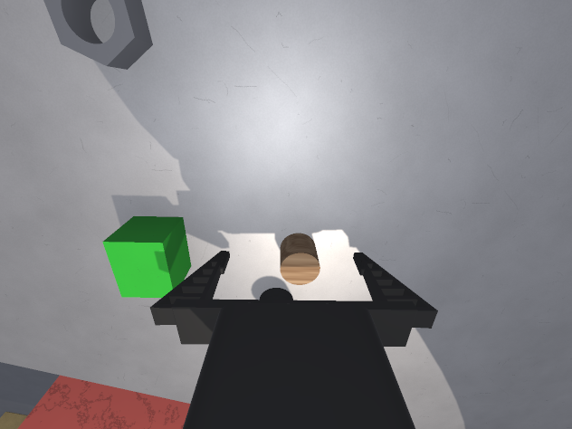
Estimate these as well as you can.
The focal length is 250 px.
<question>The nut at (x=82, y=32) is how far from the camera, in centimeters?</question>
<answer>I'd say 10.9 cm.</answer>
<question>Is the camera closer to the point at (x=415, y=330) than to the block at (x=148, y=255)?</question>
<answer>nope</answer>
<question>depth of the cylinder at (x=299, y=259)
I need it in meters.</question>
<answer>Looks like 0.149 m.</answer>
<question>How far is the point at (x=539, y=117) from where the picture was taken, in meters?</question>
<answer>The point at (x=539, y=117) sits about 0.138 m away.</answer>
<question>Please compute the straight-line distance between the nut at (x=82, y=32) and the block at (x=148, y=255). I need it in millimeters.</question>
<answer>They're about 108 mm apart.</answer>
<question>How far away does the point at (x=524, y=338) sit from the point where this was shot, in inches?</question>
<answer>Its depth is about 8.7 in.</answer>
